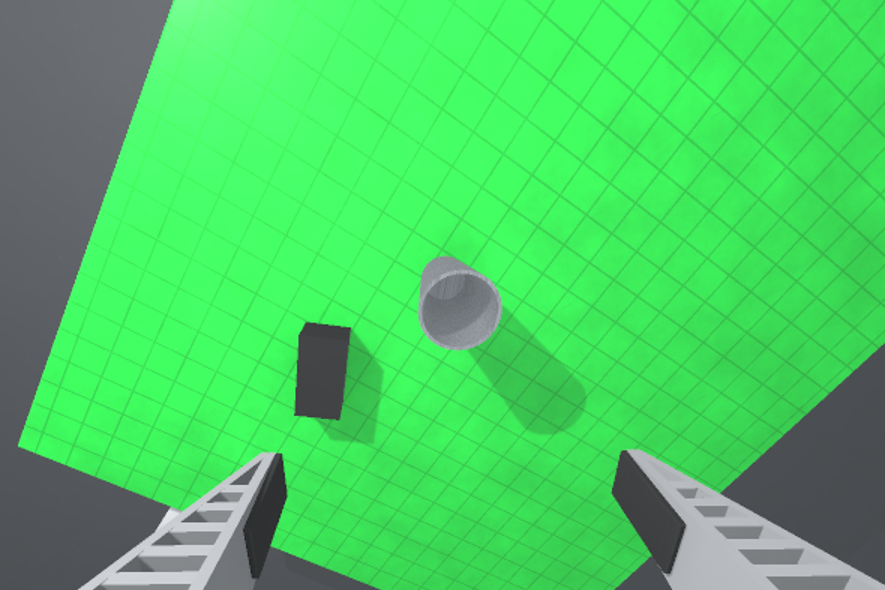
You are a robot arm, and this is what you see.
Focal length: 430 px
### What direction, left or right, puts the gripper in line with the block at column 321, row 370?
That's left.

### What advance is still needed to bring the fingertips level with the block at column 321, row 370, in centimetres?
27.9 cm ahead.

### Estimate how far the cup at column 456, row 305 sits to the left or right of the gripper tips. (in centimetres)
My estimate is 3.9 cm to the right.

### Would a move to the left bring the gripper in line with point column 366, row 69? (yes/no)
yes

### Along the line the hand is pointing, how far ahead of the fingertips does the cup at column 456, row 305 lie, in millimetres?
Roughly 295 mm ahead of the tips.

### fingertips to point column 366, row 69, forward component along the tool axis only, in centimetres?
Roughly 31.5 cm.

